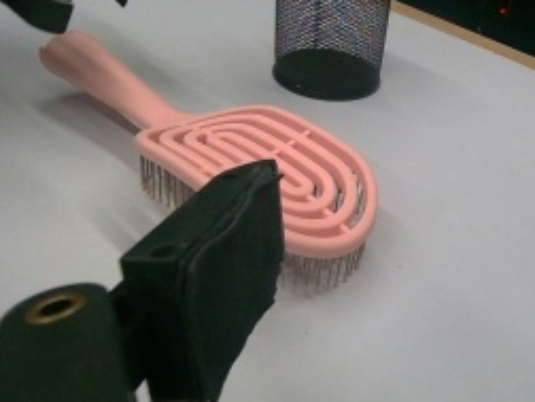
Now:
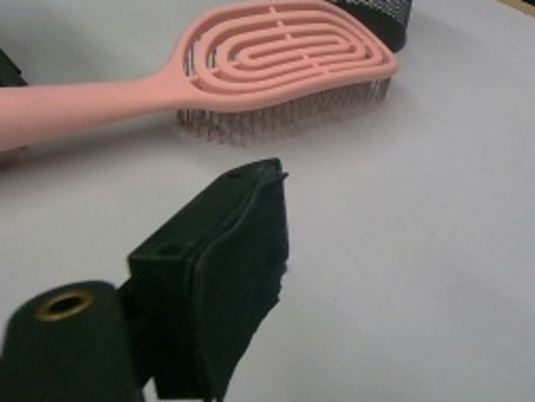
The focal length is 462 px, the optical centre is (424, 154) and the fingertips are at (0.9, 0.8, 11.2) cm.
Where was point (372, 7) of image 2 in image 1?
[346, 51]
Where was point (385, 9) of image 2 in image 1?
[358, 53]
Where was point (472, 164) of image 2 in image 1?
[441, 200]
